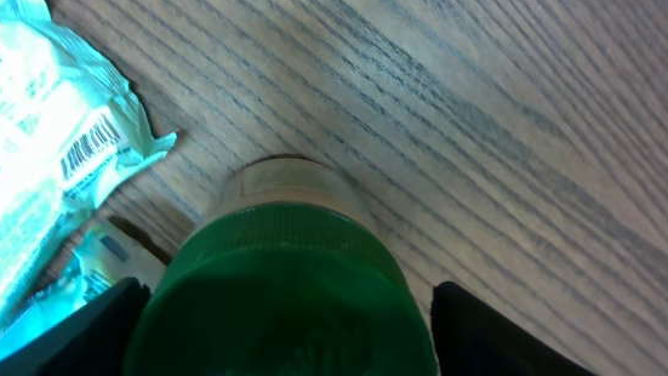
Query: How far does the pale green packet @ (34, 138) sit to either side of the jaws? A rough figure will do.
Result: 9 centimetres left
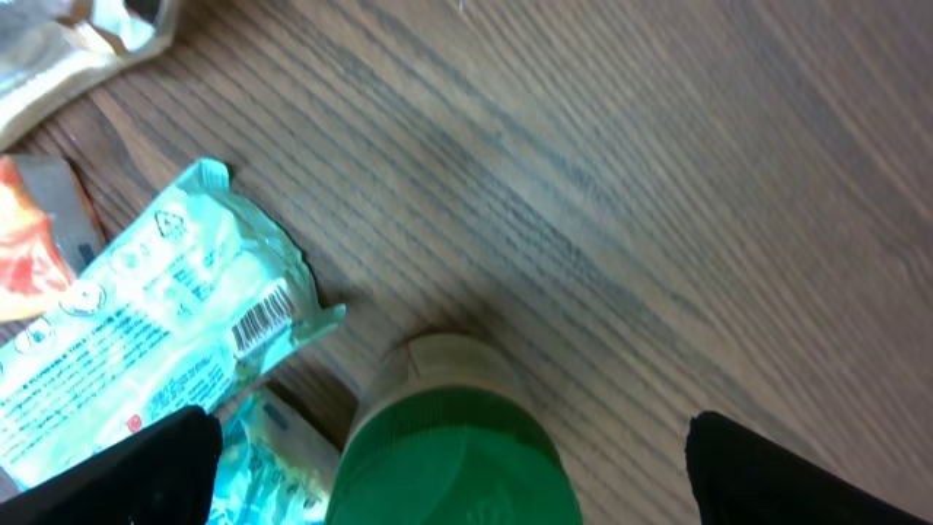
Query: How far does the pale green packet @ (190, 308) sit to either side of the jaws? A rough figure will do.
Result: 10 centimetres left
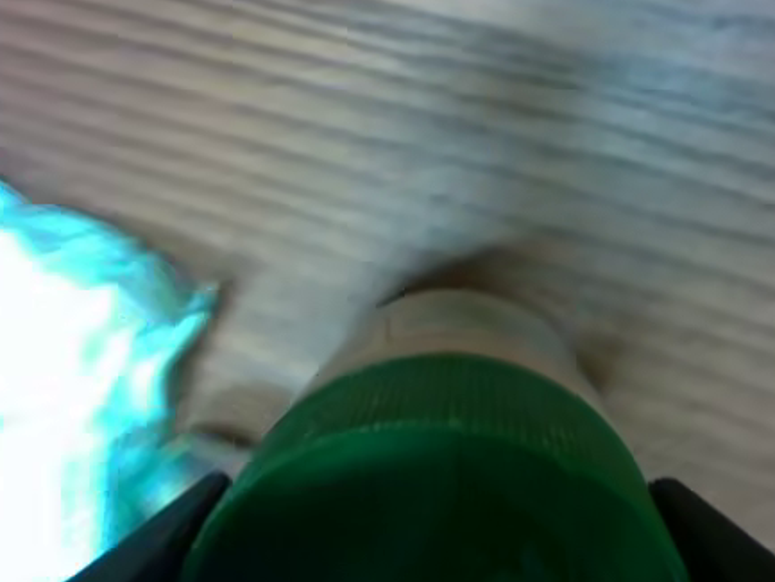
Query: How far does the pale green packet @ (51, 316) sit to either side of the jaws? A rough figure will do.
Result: 10 centimetres left
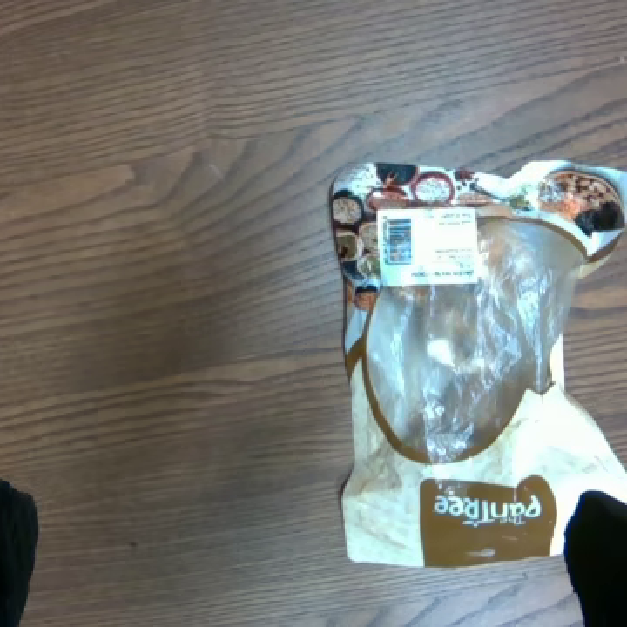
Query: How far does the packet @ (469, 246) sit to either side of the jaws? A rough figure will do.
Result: 9 centimetres right
